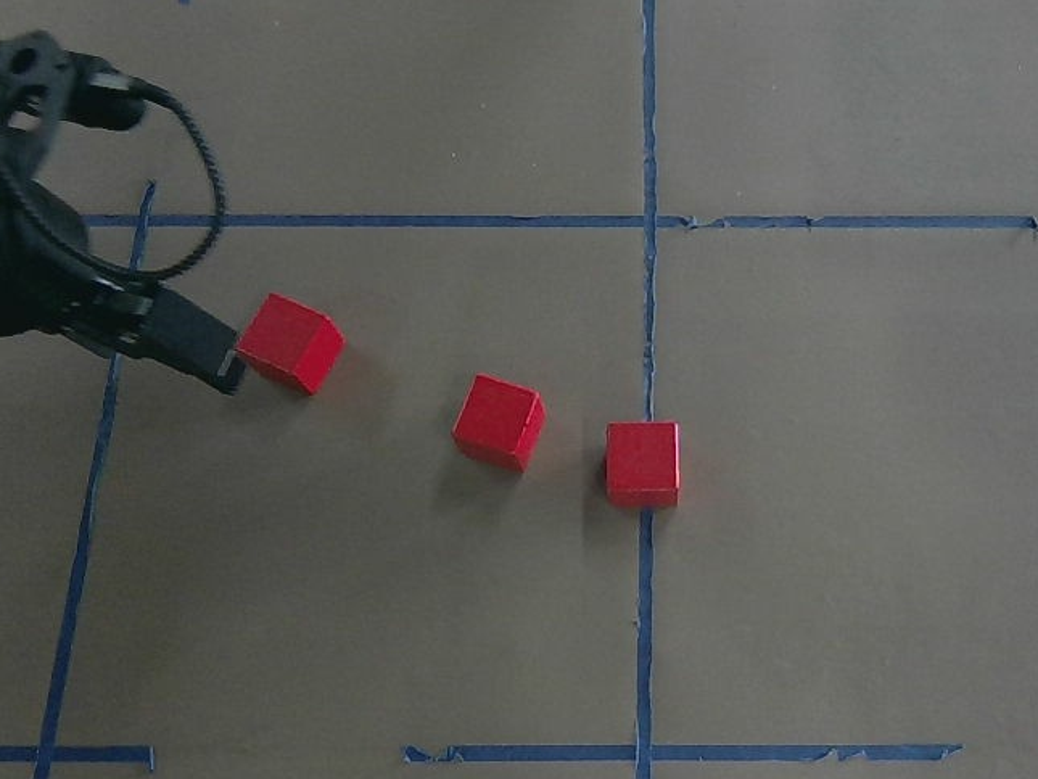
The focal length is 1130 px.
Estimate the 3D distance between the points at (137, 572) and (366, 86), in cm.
42.3
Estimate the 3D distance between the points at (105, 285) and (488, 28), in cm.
50.0
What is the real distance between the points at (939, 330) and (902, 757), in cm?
31.2
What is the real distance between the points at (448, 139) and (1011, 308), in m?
0.472
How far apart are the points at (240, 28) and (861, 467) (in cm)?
63.7
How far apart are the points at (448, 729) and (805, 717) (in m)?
0.242
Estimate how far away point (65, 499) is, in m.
0.815
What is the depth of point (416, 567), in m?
0.799
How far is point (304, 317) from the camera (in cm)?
81.1
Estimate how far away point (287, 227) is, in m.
0.894
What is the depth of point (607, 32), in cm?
96.4
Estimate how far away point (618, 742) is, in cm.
75.9
